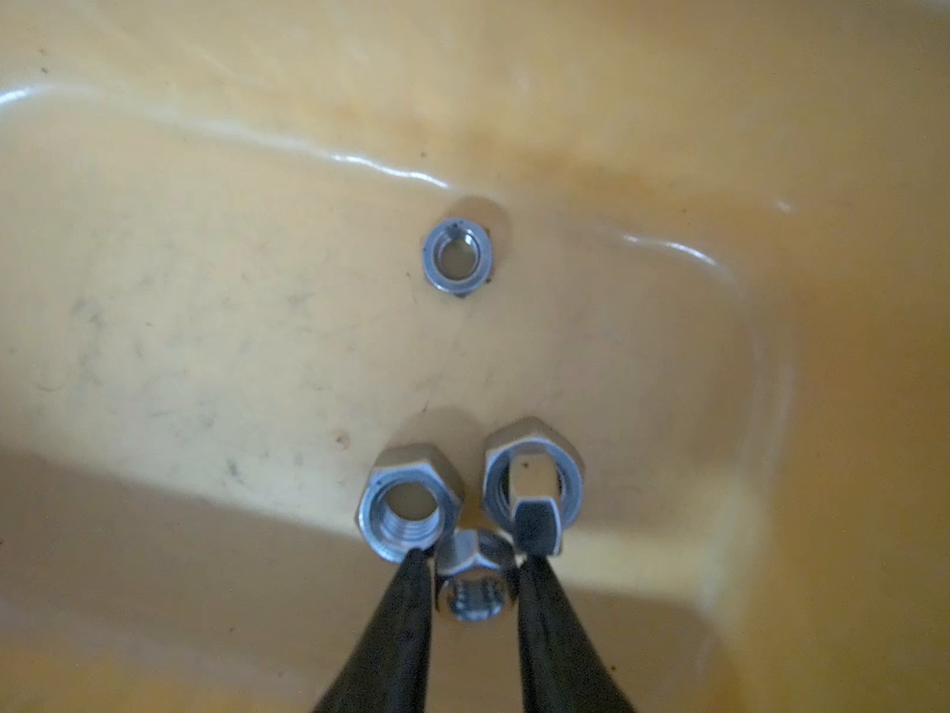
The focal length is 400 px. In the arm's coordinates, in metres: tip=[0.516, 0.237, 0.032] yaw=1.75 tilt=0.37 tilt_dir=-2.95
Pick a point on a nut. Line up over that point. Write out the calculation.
Nut: pixel (418, 464)
Where the gripper would land: (472, 575)
Error right in the image: about -0.014 m
Error up in the image: about 0.025 m
Image right, in the arm's axes = (cos(yaw), sin(yaw)) = (cos(1.75), sin(1.75)) = (-0.178, 0.984)
Image up, in the arm's axes = (-sin(yaw), cos(yaw)) = (-0.984, -0.178)
Move = error right * image right + error up * image up = -0.014 * (-0.178, 0.984) + 0.025 * (-0.984, -0.178) = (-0.022, -0.018) m
Target = tip + move = (0.516, 0.237) + (-0.022, -0.018) = (0.494, 0.219) m
Distance to move = sqrt((-0.022)^2 + (-0.018)^2) = 0.028 m
Lined up already (within 0.02 m)? 0.028 >= 0.02, so no
